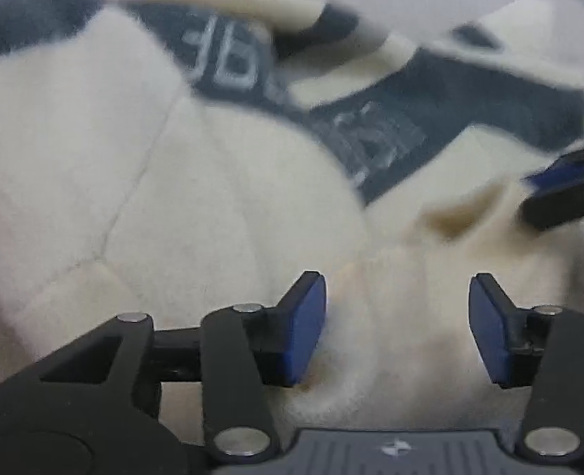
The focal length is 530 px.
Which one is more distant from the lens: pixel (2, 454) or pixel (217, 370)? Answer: pixel (217, 370)
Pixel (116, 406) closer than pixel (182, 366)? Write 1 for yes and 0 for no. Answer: 1
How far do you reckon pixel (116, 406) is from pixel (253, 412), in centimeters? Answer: 2.0
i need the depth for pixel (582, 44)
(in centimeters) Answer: 77.3
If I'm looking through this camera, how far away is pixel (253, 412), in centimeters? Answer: 7.4
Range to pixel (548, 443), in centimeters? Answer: 5.9
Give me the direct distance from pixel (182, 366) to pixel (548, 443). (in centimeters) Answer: 6.7
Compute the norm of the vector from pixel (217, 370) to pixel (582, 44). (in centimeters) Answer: 92.6
